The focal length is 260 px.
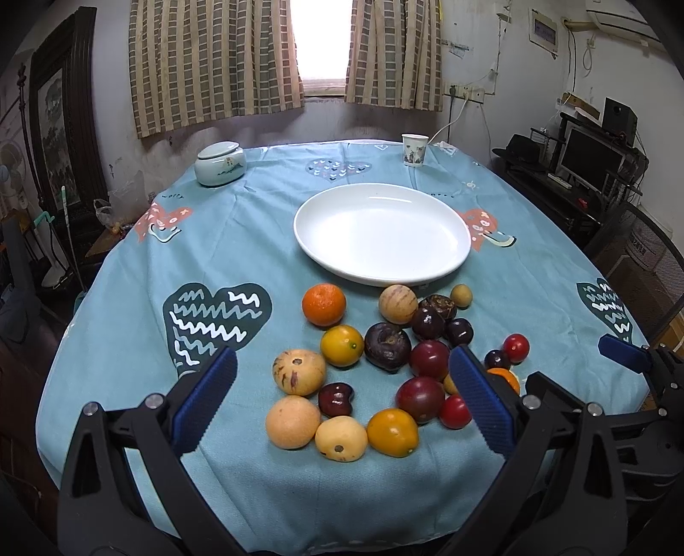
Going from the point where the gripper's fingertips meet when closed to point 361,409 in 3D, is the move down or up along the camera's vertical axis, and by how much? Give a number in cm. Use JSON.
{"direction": "down", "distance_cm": 8.3}

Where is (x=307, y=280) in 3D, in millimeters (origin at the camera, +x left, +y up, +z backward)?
(43, -11, -325)

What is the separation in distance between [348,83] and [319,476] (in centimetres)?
124.0

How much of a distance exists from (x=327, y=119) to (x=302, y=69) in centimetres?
29.6

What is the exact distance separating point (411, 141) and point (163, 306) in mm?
648

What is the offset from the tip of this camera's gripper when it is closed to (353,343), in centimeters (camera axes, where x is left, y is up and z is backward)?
(-1.0, -2.7, -8.9)

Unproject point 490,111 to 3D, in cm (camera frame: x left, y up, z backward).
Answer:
(-84.0, 90.4, -110.7)

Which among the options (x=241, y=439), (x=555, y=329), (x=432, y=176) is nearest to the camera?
(x=241, y=439)

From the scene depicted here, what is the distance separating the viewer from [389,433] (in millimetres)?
161

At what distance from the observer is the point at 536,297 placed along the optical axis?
11.61 inches

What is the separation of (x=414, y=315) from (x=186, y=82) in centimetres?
138.8

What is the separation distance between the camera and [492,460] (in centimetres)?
15.1

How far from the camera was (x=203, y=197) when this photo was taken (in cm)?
51.3

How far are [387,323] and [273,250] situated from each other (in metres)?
0.201

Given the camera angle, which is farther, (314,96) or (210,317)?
(314,96)

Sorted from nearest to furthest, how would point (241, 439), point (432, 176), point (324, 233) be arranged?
point (241, 439)
point (324, 233)
point (432, 176)

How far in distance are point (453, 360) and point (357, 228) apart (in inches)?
12.59

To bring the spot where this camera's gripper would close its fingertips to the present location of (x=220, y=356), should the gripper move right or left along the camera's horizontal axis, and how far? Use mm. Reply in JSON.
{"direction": "left", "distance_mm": 49}

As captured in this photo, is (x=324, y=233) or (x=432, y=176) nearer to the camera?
(x=324, y=233)

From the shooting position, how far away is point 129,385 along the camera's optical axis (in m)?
0.193

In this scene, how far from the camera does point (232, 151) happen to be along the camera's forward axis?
54.6 centimetres

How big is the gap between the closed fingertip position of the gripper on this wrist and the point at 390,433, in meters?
0.093

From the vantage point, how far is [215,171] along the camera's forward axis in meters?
0.533

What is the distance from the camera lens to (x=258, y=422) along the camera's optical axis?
189 millimetres

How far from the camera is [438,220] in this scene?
40.9 cm

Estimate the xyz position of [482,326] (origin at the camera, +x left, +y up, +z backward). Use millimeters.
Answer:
(-162, -63, -266)
